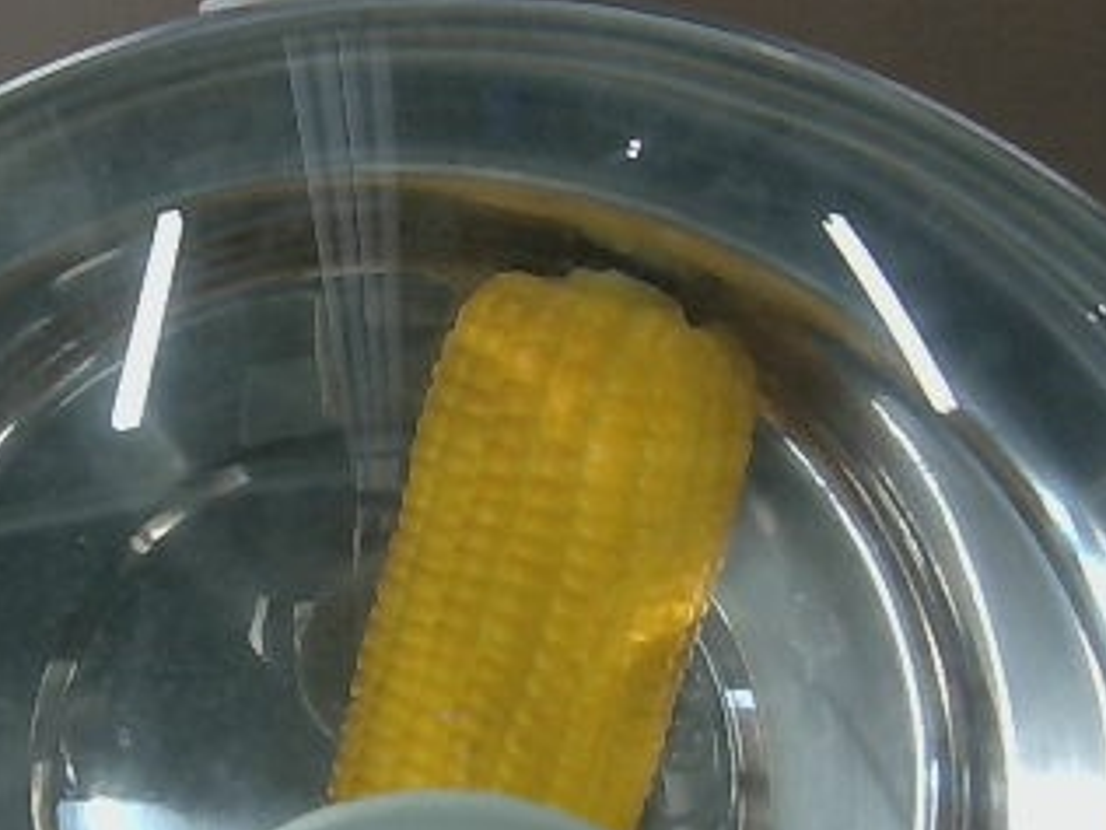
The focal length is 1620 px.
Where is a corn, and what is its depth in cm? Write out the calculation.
Pixel: (582, 432)
Opposite edges: (402, 517), (707, 594)
Size in the image = √((707 − 402)² + (594 − 517)²) = 315 px
Real size ≈ 4.8 cm
Depth = focal length × real size / size in the image = 1620 × 4.8 / 315 = 24.7 cm
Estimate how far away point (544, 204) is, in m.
0.216
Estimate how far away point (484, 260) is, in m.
0.239
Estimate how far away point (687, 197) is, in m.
0.206
